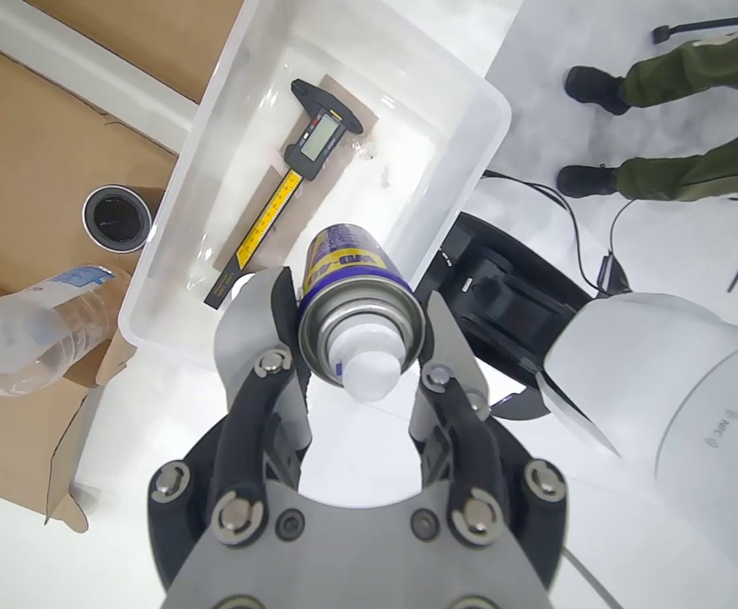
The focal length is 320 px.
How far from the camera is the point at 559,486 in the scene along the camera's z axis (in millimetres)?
72

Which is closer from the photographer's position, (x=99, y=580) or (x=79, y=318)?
(x=79, y=318)

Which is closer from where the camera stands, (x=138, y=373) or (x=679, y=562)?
(x=138, y=373)

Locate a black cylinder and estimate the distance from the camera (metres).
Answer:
[115,219], 0.235 metres

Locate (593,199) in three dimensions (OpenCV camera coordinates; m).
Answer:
(0.845, -0.395, 1.155)

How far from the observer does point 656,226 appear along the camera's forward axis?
1.229 metres

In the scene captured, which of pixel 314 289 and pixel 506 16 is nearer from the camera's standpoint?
pixel 314 289

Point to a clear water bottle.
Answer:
[35, 338]

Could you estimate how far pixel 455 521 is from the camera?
0.058 m

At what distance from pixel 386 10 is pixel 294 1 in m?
0.081

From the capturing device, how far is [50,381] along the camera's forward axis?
19.9 cm

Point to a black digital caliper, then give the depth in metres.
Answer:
(311, 142), 0.286 metres

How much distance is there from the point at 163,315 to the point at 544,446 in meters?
1.558

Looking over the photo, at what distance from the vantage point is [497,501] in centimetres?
6.2

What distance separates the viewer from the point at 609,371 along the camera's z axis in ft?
1.286

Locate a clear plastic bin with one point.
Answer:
(490,114)

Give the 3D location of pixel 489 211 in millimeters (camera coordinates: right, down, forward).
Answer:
(298, -232, 780)

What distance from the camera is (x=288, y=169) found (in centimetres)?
30.5

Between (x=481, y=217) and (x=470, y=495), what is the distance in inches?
31.55

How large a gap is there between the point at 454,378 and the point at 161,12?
1.218 feet

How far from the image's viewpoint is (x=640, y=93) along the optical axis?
891mm
